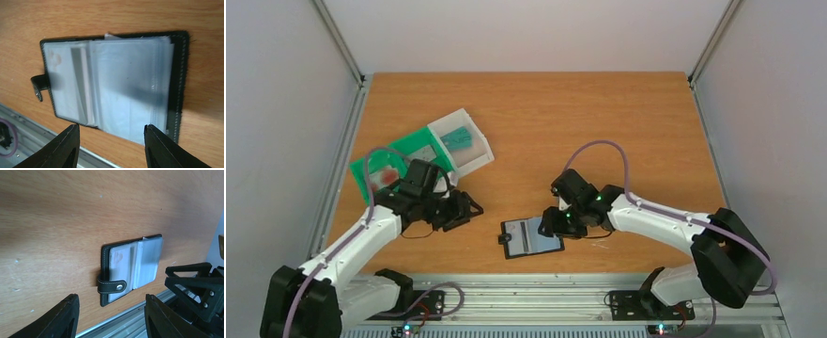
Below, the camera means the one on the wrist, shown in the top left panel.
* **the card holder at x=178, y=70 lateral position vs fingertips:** Right: 49 mm
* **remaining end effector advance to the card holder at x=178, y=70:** 25 mm
